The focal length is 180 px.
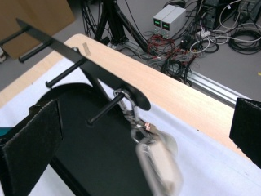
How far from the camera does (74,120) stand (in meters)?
0.358

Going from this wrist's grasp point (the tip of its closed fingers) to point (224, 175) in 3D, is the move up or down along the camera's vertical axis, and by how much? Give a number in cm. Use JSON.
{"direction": "down", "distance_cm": 10.8}

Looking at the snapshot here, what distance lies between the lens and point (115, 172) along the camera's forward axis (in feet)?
0.940

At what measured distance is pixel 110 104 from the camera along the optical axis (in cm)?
14.4

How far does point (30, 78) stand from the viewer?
495 millimetres

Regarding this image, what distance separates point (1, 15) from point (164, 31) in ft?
4.205

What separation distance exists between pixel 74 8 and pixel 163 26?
1.172m

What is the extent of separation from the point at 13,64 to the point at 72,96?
150.1cm

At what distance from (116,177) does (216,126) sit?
19.9 cm

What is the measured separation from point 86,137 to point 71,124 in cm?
4.9

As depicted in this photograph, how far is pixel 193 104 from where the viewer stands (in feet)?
1.171

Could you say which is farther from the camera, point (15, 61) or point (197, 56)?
point (15, 61)

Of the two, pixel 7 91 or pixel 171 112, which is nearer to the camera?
pixel 171 112

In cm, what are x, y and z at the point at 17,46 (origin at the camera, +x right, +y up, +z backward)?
(-101.6, 46.6, -156.2)

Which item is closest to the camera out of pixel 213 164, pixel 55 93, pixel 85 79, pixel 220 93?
pixel 213 164

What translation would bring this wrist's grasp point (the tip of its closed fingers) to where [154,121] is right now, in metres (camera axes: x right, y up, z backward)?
(0.038, -0.037, -0.220)

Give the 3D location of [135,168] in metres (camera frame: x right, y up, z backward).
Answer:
(0.008, -0.112, -0.282)

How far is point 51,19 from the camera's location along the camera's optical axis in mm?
1648

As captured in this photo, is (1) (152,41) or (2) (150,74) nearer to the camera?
(2) (150,74)

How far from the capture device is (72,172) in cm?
30.1

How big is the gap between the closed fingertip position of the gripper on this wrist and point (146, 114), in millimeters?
233

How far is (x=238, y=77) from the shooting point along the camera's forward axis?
1.086 metres

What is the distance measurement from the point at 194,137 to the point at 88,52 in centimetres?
36.9

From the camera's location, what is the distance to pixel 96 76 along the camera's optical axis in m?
0.174

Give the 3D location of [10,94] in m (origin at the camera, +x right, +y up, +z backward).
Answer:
(-0.325, 0.010, -0.473)

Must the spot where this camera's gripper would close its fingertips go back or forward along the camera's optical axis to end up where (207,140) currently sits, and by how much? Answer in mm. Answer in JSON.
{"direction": "forward", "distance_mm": 182}

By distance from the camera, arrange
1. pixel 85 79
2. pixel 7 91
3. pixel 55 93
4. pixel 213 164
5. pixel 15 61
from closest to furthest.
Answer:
pixel 213 164
pixel 55 93
pixel 85 79
pixel 7 91
pixel 15 61
